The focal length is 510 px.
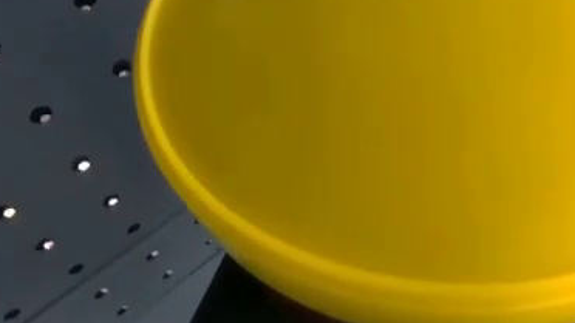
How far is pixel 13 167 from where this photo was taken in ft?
0.592

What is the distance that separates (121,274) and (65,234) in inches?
1.56

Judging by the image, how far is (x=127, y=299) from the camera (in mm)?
252

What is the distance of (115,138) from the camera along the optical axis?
0.197 m

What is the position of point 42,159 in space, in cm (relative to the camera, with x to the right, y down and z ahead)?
(-8.1, 0.0, 18.5)

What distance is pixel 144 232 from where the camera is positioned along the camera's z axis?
0.235m

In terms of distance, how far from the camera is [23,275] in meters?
0.211

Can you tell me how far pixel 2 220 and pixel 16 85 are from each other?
5.2 centimetres

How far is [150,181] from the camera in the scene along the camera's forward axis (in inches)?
8.64

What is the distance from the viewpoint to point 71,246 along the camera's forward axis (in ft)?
0.711

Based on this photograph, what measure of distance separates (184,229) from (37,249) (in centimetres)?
6.1

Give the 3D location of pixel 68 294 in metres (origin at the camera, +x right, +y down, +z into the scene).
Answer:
(-0.091, 0.056, 0.230)

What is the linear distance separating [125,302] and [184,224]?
0.046 m

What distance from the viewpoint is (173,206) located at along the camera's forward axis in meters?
0.235

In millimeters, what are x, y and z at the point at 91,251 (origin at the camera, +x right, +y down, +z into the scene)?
(-79, 37, 224)

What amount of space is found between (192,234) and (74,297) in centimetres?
5.5

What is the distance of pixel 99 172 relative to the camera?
0.202 m
